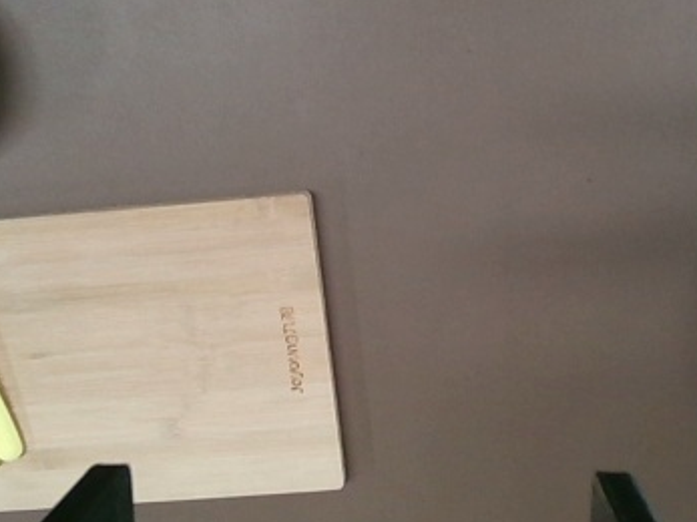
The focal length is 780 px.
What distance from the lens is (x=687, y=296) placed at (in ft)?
1.883

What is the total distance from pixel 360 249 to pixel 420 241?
4.5cm

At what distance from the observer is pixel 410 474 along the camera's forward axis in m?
0.631

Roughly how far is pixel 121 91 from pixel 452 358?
0.316 m

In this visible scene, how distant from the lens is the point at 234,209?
1.876ft

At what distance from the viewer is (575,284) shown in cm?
57.8

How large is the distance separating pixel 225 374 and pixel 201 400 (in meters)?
0.029

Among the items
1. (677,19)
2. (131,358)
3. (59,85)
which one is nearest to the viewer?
(677,19)

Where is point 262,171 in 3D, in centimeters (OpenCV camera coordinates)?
(-6.2, -6.6, 57.6)

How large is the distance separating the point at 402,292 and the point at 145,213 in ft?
0.648

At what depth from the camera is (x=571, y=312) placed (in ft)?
1.916

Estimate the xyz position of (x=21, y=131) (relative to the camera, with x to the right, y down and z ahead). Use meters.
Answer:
(-0.239, -0.095, 0.584)

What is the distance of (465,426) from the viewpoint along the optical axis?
24.26 inches

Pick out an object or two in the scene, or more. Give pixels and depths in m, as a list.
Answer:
- wooden board (127,348): 0.608 m

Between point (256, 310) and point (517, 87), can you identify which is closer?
point (517, 87)

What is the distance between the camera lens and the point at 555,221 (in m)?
0.567

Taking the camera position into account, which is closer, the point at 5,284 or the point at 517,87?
the point at 517,87

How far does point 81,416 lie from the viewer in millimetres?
627
